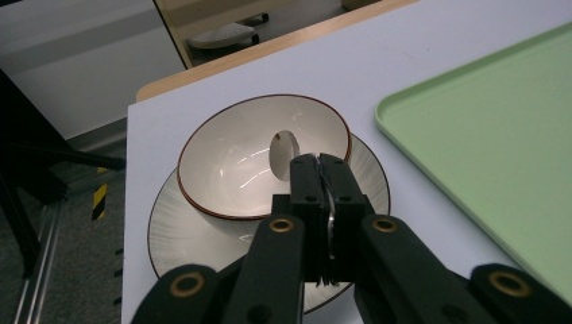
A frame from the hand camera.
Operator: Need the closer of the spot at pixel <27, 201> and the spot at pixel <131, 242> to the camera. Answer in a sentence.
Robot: Pretty sure it's the spot at pixel <131, 242>.
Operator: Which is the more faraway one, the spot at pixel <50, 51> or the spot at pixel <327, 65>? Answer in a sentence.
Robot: The spot at pixel <50, 51> is farther.
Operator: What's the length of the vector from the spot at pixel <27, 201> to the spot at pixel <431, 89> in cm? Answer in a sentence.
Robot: It comes to 161.4 centimetres.
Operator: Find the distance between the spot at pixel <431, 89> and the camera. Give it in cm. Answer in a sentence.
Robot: The spot at pixel <431, 89> sits about 30.9 centimetres away.
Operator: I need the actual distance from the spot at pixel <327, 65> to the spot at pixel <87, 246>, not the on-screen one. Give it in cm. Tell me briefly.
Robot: Approximately 109.1 centimetres.
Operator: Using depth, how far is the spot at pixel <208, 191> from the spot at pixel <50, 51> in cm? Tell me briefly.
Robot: Best guess: 133.3 centimetres.
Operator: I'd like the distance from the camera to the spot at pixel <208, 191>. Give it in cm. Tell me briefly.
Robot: Somewhere near 21.0 centimetres.
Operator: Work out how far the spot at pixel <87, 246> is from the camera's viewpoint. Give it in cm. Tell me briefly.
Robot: Maybe 103.6 centimetres.
